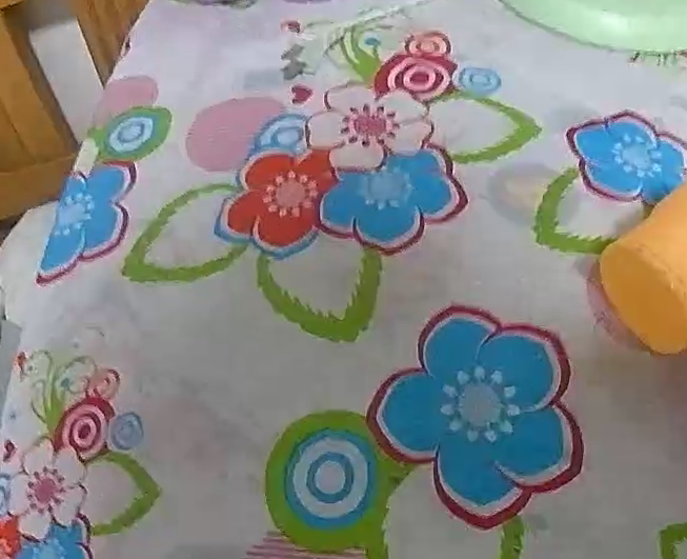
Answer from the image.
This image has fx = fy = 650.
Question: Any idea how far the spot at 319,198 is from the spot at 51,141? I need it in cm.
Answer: around 45.3 cm

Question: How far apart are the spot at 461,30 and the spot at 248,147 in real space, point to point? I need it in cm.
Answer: around 17.6 cm

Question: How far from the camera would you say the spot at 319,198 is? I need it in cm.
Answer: around 33.6 cm

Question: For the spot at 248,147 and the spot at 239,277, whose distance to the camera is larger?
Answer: the spot at 248,147

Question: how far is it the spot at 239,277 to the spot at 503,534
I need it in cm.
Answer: around 17.0 cm

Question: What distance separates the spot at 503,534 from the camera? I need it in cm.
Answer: around 22.6 cm

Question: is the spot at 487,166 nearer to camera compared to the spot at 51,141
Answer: yes

